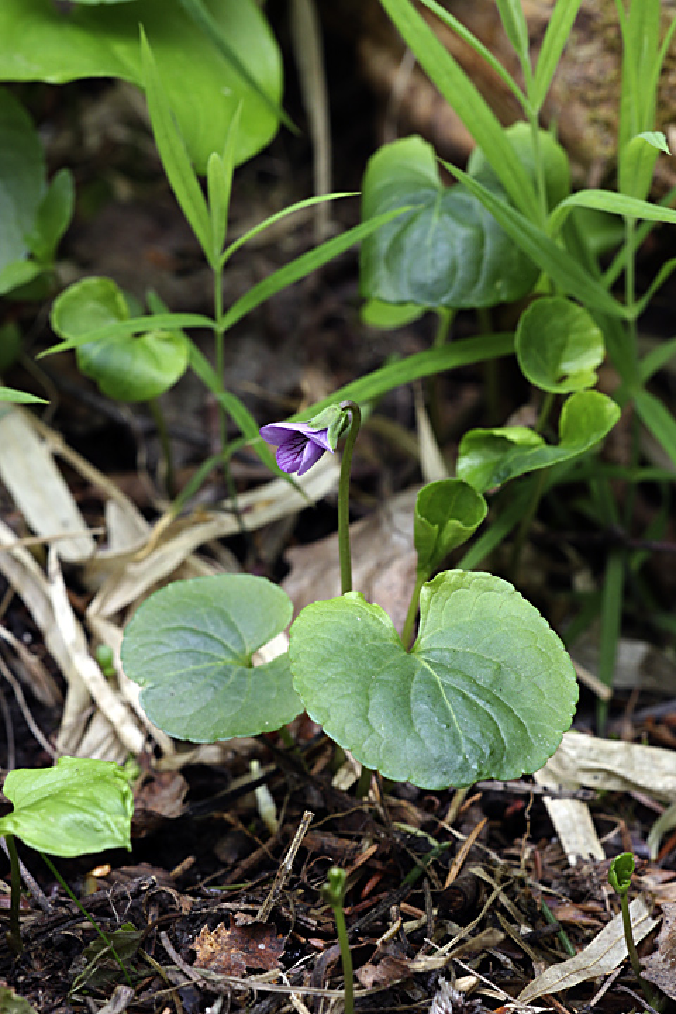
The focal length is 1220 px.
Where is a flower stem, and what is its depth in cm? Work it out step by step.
Location: (345, 496)
Endpoints: (342, 593), (351, 402)
Apparent size = √((351 - 342)² + (593 - 402)²) = 191 px
Real size ≈ 3.0 cm
Depth = focal length · real size / apparent size = 1220 · 3.0 / 191 = 19.2 cm
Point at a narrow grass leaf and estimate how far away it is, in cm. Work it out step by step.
Location: (175, 154)
Endpoints: (141, 27), (211, 261)
Apparent size = √((211 - 141)² + (261 - 27)²) = 244 px
Real size ≈ 4.4 cm
Depth = focal length · real size / apparent size = 1220 · 4.4 / 244 = 22.0 cm
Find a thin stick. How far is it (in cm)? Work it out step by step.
Location: (285, 869)
Endpoints: (261, 921), (310, 811)
Apparent size = √((310 - 261)² + (921 - 811)²) = 120 px
Real size ≈ 1.9 cm
Depth = focal length · real size / apparent size = 1220 · 1.9 / 120 = 19.3 cm
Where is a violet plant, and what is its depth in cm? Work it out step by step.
Location: (358, 652)
Endpoints: (130, 623), (573, 678)
Apparent size = √((573 - 130)² + (678 - 623)²) = 446 px
Real size ≈ 6.8 cm
Depth = focal length · real size / apparent size = 1220 · 6.8 / 446 = 18.6 cm
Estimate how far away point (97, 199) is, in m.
0.325
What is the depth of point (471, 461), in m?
0.225
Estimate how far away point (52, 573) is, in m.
0.249
